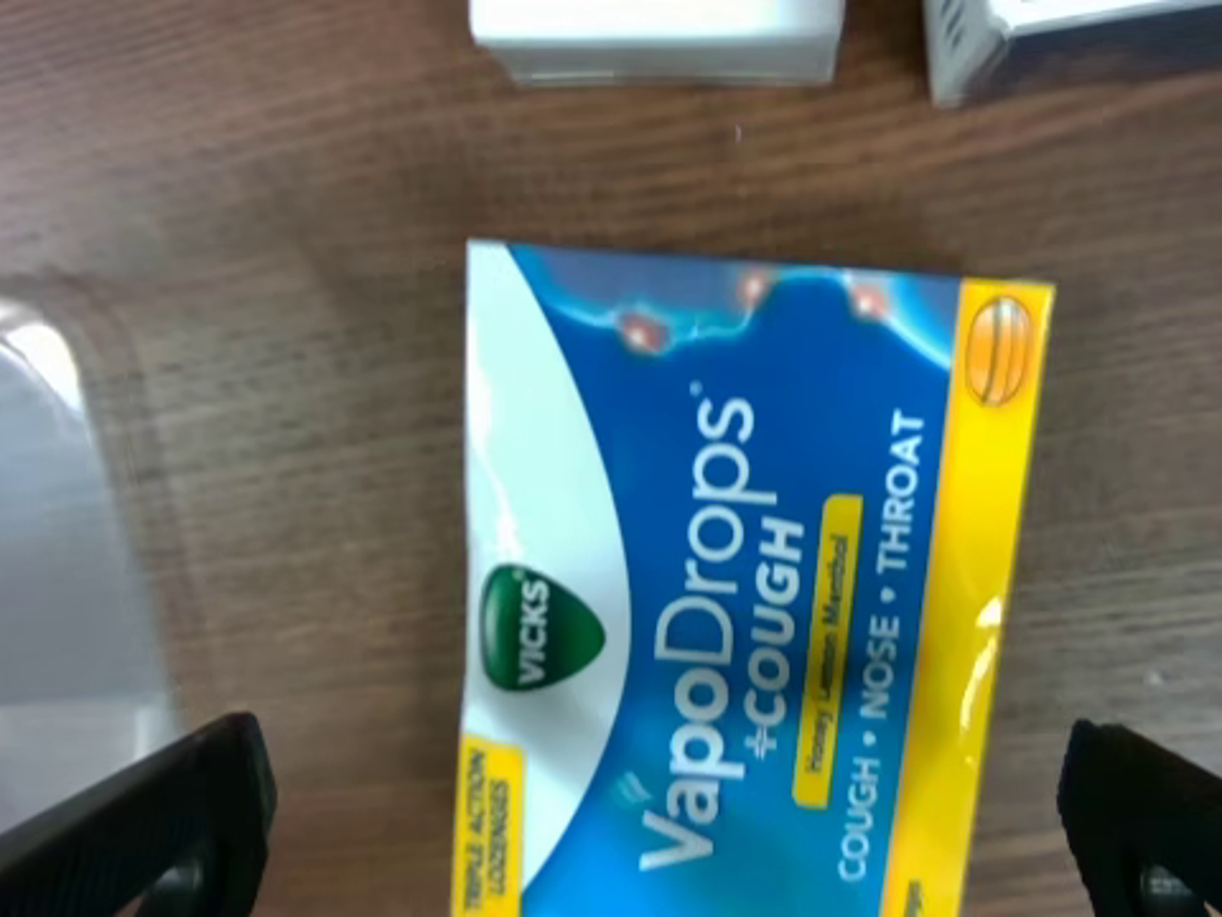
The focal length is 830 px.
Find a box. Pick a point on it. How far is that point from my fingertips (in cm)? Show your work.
Where the fingertips would meet: pixel (685, 759), depth: about 9.5 cm
Box: pixel (749, 421), depth: about 11.2 cm
Ahead = object depth - fingertip depth = 11.2 - 9.5 = 1.7 cm
Right of the fingertips: about 0.9 cm
Down from the fingertips: about -4.0 cm
Total distance = sqrt(ahead^2 + right^2 + down^2) = sqrt(1.7^2 + 0.9^2 + (-4.0)^2) = 4.4 cm
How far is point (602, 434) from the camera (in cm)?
11.4
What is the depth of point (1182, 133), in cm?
13.0
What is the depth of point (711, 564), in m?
0.115
